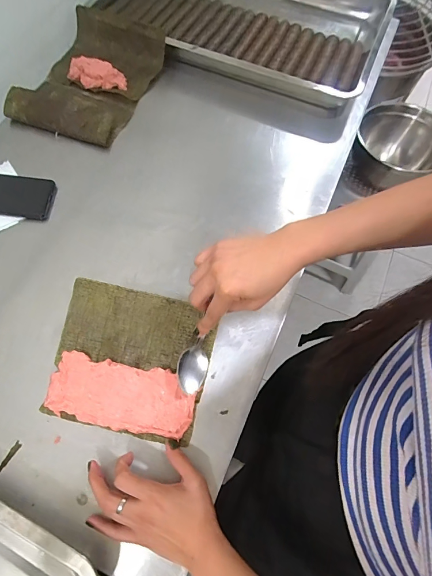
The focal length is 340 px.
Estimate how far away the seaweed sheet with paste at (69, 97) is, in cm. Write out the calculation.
Edges: (126, 19), (52, 133)
Physical size ≈ 26.2 cm
Apparent size = √((126 − 52)² + (133 − 19)²) = 136 px
Depth = focal length × physical size ÷ apparent size = 340 × 26.2 ÷ 136 = 65.5 cm
